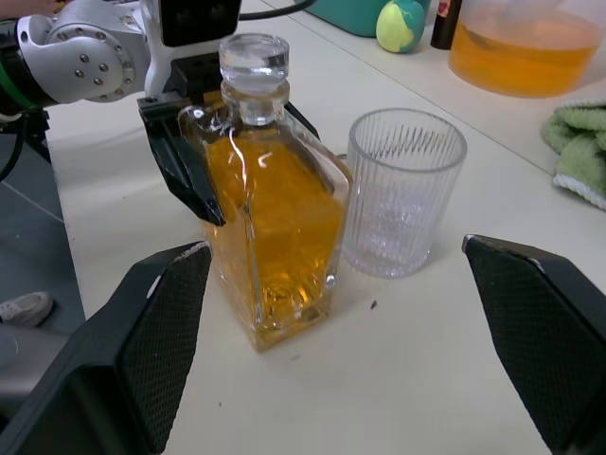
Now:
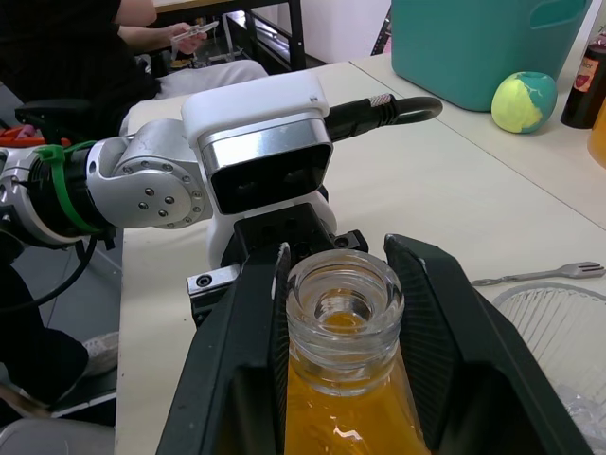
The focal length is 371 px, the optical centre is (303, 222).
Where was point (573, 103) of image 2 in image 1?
[438, 30]
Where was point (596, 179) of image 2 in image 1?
[452, 85]
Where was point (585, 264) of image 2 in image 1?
hidden
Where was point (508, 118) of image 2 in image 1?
[389, 39]
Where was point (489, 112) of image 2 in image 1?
[374, 36]
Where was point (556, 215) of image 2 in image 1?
[422, 109]
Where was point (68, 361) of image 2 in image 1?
out of view
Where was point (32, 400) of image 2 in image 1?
out of view
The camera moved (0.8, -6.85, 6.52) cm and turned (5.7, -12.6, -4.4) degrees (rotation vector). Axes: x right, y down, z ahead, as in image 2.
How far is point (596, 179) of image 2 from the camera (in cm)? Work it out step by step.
Same point in image 1: (452, 85)
Lens distortion: too large to triangulate
Depth ≈ 36.1 cm
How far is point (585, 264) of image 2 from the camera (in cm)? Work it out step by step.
Same point in image 1: hidden, so can't triangulate
Depth ≈ 27.5 cm
